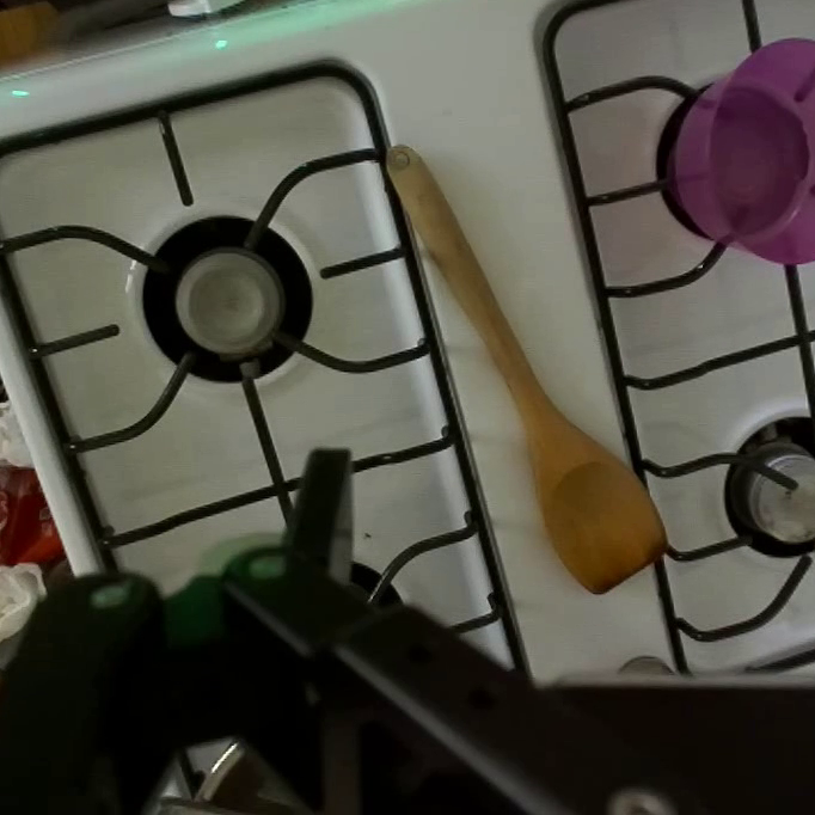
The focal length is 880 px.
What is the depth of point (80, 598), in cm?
10.6
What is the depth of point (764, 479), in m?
0.594
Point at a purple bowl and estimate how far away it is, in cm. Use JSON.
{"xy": [779, 141], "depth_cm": 53.2}
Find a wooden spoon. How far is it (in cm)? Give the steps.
Pixel: (605, 526)
Edges: (394, 149), (630, 574)
Span in the image = sqrt((630 - 394)^2 + (574 - 149)^2) = 486 px
True span ≈ 30.4 cm
Depth = focal length * true span / span in the image = 880 * 30.4 / 486 = 55.0 cm
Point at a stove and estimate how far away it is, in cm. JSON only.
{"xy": [227, 326], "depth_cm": 52.4}
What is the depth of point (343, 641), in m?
0.093
